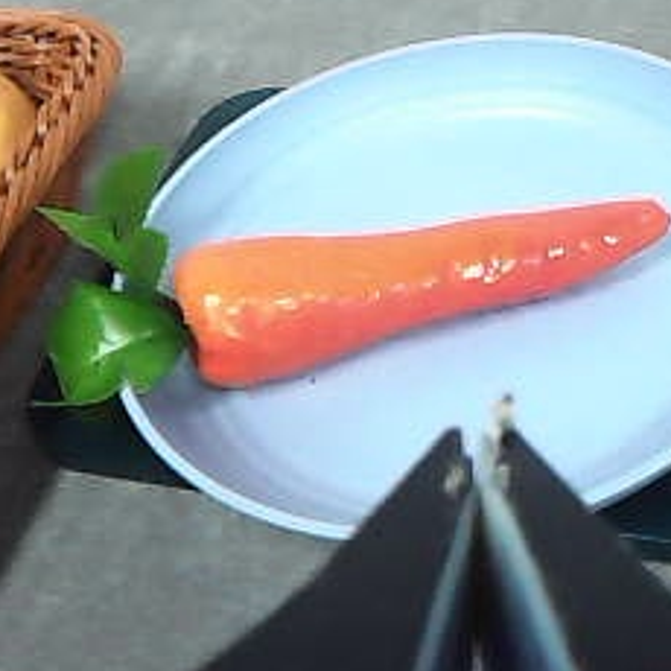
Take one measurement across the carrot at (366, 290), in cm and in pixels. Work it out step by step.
Actual size: about 13.2 cm
Endpoints: (184, 321), (653, 242)
Size in the image = sqrt((653 - 184)^2 + (321 - 242)^2) = 476 px
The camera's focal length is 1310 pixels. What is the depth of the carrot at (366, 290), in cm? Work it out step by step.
Depth = focal length * actual size / size in the image = 1310 * 13.2 / 476 = 36.3 cm
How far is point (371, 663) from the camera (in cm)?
8.4
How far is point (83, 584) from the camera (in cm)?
34.5
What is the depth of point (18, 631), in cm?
33.8
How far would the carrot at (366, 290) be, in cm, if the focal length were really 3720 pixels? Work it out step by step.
Depth = focal length * actual size / size in the image = 3720 * 13.2 / 476 = 103.2 cm
